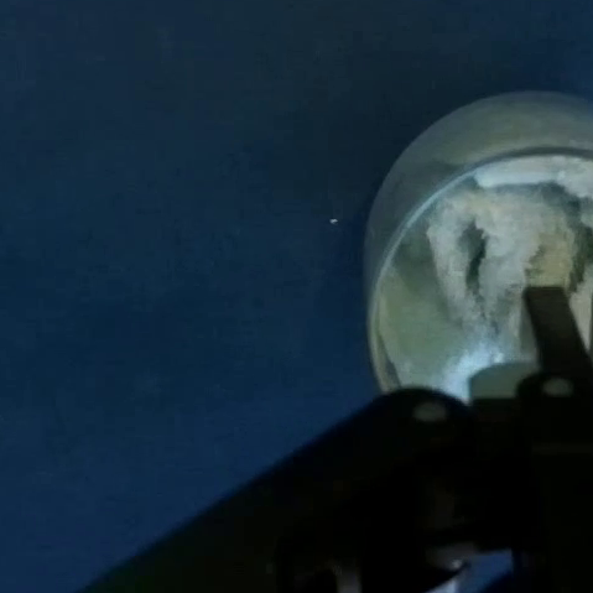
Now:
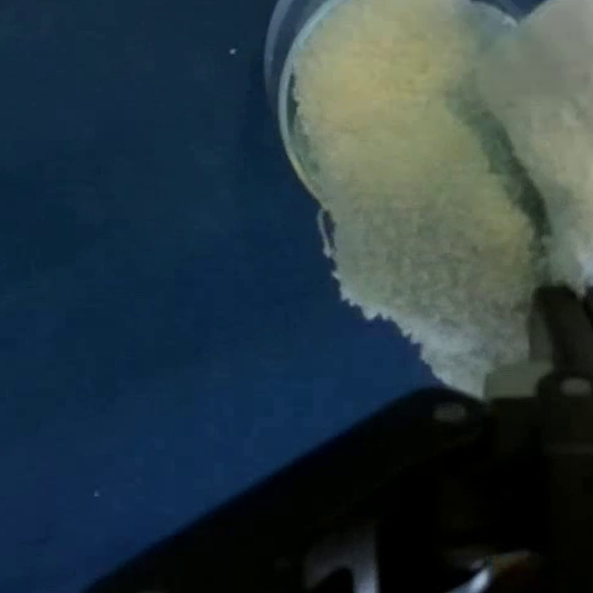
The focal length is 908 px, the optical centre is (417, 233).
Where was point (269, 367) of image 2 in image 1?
hidden
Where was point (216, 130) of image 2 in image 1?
[301, 307]
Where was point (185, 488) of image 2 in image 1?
out of view
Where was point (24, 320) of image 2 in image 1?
[55, 500]
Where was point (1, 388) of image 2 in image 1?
[19, 576]
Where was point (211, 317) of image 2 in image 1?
hidden
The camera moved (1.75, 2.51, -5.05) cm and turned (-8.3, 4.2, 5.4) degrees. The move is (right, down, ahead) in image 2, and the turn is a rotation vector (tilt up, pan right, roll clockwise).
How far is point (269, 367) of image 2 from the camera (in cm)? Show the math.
Match in image 1: hidden, so can't triangulate
Depth ≈ 38.3 cm
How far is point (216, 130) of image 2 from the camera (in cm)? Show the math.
Match in image 1: (301, 307)
Lens distortion: small
Corrected for the turn = (301, 307) rotated by (8.3, -4.2, -5.4) degrees = (234, 189)
Shift in y = 189 - 130 = 59 px
Pixels from centre = 189 - 233 = -44 px
Depth = (focal length × move down - pixels from centre × move ahead) / shift = (908 × 2.51 - (-44) × (-5.05)) / 59 = (2279.08 - 222.2) / 59 = 2056.88 / 59 = 34.9 cm
